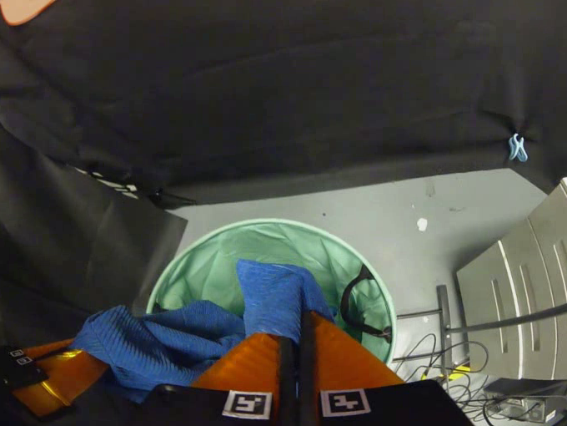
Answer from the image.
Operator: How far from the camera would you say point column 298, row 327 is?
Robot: Roughly 4.9 in
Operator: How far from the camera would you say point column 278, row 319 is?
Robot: Roughly 5.0 in
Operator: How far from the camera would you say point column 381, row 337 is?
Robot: Roughly 12.5 in
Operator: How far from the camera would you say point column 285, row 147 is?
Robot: Roughly 32.4 in
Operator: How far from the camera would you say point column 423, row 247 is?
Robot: Roughly 31.4 in
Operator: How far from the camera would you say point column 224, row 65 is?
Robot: Roughly 20.8 in
